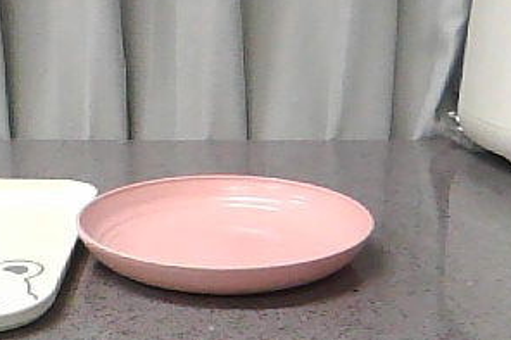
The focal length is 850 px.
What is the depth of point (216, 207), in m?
0.643
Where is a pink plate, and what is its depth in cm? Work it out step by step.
Location: (195, 233)
Edges: (80, 234), (368, 234)
Size in pixels = 368 - 80 = 288 px
Physical size ≈ 18.6 cm
Depth = focal length × physical size / size in pixels = 850 × 18.6 / 288 = 54.9 cm
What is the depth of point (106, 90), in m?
0.909
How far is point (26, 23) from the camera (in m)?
0.900
